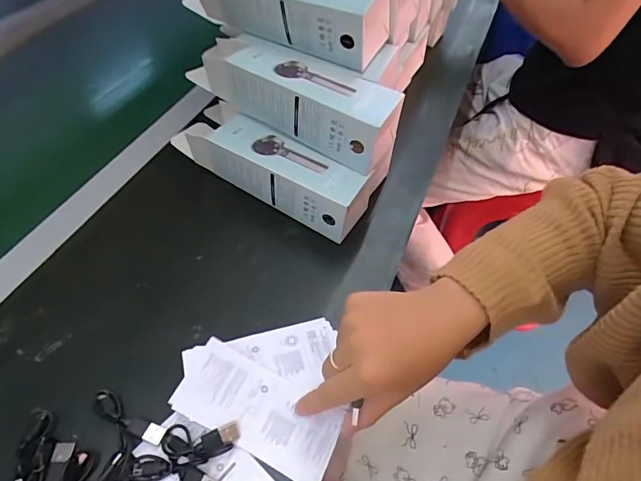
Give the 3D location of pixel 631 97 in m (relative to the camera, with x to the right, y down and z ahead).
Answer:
(0.536, -0.246, 0.726)

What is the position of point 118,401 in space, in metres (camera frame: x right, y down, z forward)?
(-0.153, 0.122, 0.319)

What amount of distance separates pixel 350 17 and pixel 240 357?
29.7 centimetres

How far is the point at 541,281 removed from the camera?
12.53 inches

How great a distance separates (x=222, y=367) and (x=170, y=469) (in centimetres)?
7.4

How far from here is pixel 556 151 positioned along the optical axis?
0.815 metres

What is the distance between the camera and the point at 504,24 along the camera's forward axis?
889mm

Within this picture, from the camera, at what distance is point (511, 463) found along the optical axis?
40.4 cm

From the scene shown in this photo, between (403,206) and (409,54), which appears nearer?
(403,206)

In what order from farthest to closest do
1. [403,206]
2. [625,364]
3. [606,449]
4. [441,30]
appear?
[441,30], [403,206], [625,364], [606,449]

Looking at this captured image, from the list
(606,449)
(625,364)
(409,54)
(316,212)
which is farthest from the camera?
(409,54)

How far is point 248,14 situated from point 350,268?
0.270m

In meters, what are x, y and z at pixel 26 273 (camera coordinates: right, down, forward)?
(-0.257, 0.029, 0.369)

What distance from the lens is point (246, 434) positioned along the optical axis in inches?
12.13

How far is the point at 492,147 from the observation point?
835mm

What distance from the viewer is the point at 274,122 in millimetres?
419

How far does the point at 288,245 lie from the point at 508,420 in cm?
30.1

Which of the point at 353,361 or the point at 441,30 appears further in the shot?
the point at 441,30

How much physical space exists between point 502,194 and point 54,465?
873 millimetres

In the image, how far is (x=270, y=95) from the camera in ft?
1.283

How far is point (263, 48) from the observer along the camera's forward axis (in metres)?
0.445

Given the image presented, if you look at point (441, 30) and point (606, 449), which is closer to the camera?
point (606, 449)

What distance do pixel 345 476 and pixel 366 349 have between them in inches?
10.60
